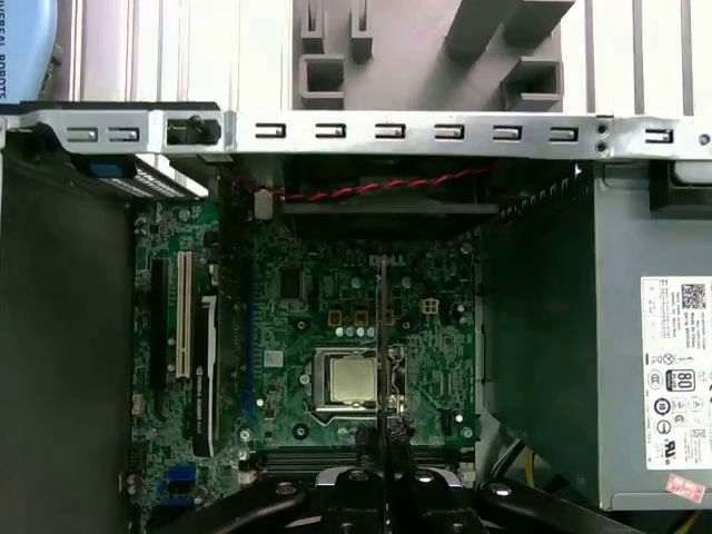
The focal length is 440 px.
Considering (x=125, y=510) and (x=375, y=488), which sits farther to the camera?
(x=125, y=510)

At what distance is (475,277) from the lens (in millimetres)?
328

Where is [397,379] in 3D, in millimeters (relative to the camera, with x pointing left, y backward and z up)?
(-31, -312, -76)

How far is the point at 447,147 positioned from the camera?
0.163m

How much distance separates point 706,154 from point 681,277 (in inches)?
1.92

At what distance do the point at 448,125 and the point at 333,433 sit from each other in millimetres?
231

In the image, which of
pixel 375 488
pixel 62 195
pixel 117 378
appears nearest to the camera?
pixel 375 488

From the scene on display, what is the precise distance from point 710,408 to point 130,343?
0.331 m

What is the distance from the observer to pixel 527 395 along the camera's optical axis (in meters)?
0.246

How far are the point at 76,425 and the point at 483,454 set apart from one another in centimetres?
27.0

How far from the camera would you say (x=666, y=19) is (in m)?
0.347

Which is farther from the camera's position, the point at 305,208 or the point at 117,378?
the point at 117,378

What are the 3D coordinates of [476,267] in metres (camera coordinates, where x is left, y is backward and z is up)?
(-0.091, -0.327, 0.004)

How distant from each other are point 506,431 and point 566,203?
0.639 ft

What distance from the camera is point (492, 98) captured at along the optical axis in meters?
0.334

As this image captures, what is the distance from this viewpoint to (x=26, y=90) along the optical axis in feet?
0.958

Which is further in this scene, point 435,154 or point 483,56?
point 483,56

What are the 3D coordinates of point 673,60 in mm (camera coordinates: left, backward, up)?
(-252, -345, 168)

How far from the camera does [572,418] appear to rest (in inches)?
7.69

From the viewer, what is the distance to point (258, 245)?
1.037 feet

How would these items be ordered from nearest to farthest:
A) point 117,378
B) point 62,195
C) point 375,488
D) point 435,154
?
point 375,488, point 435,154, point 62,195, point 117,378

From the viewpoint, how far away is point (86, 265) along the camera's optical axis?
263 mm

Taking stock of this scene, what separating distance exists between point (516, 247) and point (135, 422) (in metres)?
0.282
